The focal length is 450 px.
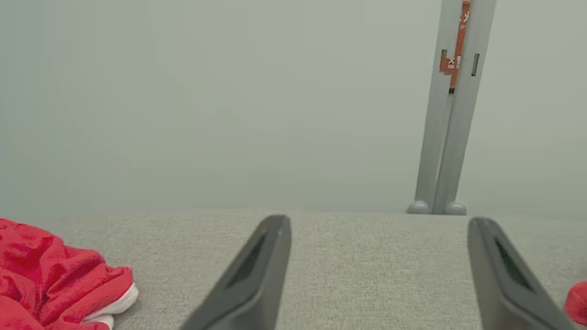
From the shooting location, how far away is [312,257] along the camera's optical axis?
0.376m

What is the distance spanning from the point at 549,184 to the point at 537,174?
34 mm

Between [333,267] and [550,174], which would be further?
[550,174]

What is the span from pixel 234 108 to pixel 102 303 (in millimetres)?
464

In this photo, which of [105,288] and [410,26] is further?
[410,26]

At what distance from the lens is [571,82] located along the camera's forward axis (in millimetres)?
677

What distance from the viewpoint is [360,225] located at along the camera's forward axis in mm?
438

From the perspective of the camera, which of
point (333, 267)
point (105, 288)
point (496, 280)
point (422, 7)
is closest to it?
point (496, 280)

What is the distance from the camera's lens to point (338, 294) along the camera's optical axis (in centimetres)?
32.8

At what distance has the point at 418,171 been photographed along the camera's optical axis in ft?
2.451

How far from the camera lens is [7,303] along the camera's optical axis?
10.69 inches

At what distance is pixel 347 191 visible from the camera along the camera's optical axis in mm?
766

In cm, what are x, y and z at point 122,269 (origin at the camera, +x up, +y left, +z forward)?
(-7.6, 12.1, 33.6)

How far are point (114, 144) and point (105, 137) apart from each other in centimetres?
1.6

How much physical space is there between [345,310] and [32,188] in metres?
0.666

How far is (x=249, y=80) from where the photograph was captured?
2.325 ft

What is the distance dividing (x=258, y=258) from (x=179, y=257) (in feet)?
1.008

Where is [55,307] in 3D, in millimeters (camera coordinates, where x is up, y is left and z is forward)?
(-89, 147, 293)

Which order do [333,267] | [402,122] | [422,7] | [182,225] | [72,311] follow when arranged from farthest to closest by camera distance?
1. [402,122]
2. [422,7]
3. [182,225]
4. [333,267]
5. [72,311]

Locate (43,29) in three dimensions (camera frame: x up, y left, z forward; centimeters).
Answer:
(18.8, 34.7, 70.0)

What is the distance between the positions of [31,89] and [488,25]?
0.686m

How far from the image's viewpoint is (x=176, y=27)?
0.689m

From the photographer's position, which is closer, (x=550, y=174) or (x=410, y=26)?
(x=410, y=26)
